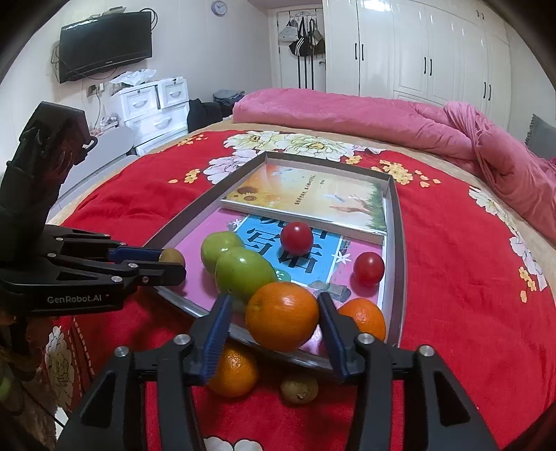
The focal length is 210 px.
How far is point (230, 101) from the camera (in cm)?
176.4
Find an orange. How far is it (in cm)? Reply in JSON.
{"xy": [282, 311], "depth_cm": 9.8}
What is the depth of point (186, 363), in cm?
6.3
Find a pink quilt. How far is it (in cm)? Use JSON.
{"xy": [433, 135], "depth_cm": 46.7}
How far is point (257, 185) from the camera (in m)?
0.296
